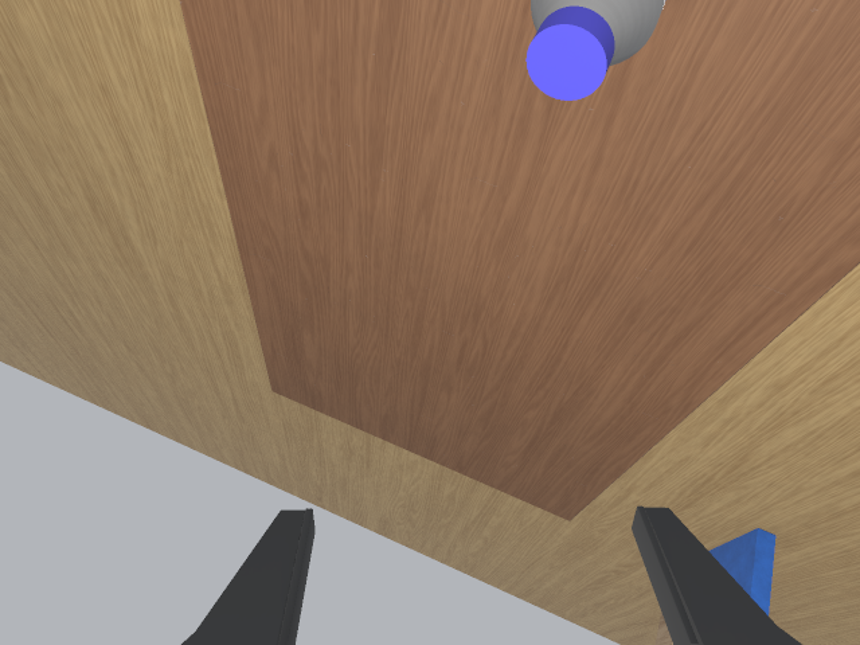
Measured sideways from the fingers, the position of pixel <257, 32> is 13 cm to the left.
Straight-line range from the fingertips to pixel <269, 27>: 43 cm.
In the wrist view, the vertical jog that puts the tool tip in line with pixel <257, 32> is 3 cm up.
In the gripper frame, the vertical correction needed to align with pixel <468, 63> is 2 cm up.
